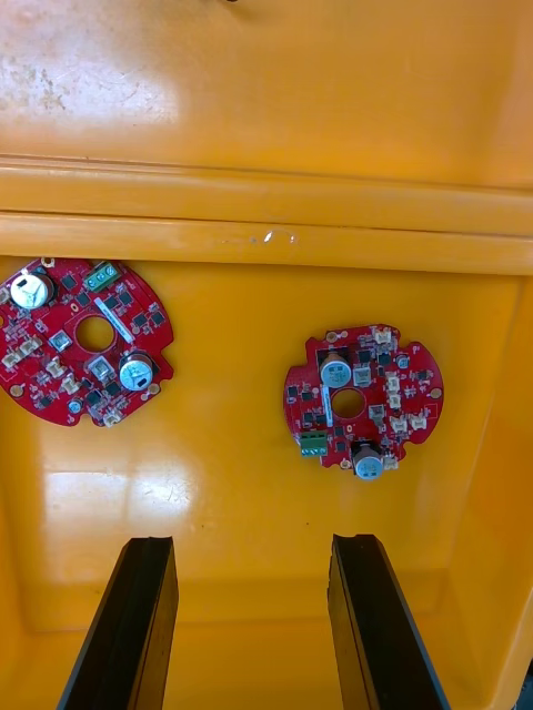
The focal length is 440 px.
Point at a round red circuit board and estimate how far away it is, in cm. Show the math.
Position in the image: (396, 395)
Endpoints: (285, 394), (442, 398)
Apparent size = √((442 - 285)² + (398 - 394)²) = 157 px
Actual size ≈ 9.0 cm
Depth = focal length · actual size / apparent size = 440 · 9.0 / 157 = 25.2 cm
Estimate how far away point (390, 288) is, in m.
0.24
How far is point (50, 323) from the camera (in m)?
0.22
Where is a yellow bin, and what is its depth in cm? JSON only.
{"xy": [261, 181], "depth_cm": 15.5}
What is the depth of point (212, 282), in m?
0.23
